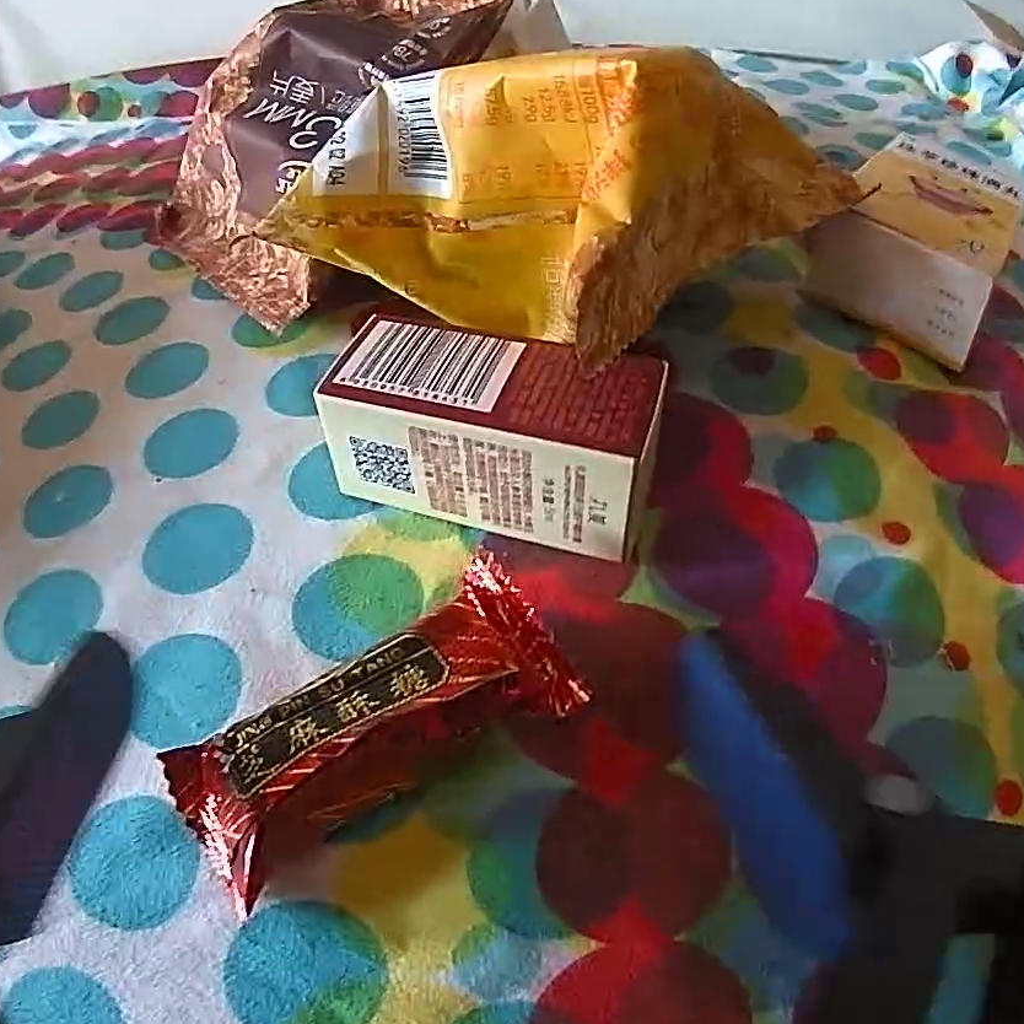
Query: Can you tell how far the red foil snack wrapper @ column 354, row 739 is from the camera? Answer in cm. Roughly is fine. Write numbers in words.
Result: Ten centimetres
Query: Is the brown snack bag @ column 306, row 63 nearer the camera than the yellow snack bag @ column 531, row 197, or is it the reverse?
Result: The yellow snack bag
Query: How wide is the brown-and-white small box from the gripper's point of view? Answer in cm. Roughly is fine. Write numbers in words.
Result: Four centimetres
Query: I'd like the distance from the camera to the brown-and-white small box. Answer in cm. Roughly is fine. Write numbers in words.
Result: Thirteen centimetres
